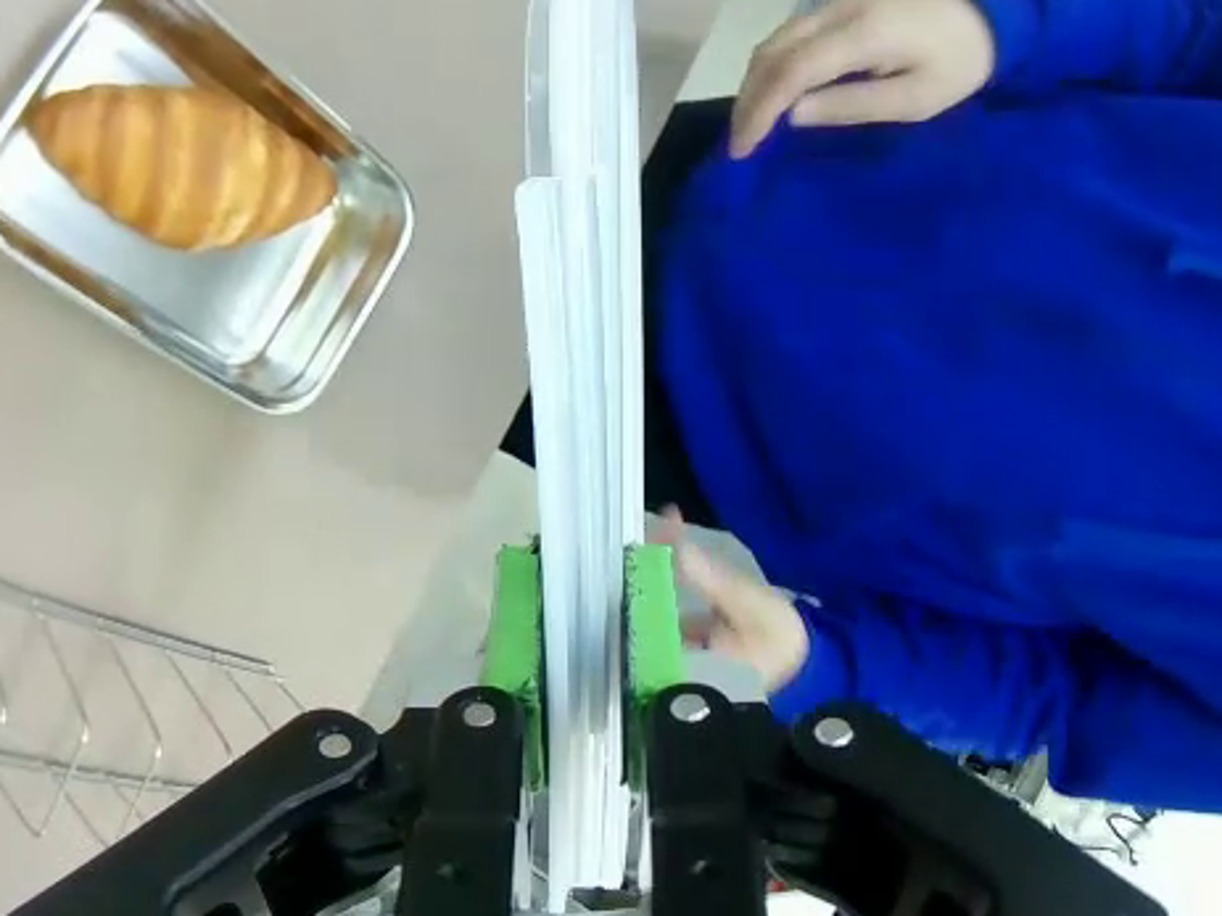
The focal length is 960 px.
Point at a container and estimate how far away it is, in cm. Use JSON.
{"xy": [259, 318], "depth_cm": 43.5}
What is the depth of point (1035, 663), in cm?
44.0
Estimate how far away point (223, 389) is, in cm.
41.4
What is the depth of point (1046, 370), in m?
0.42
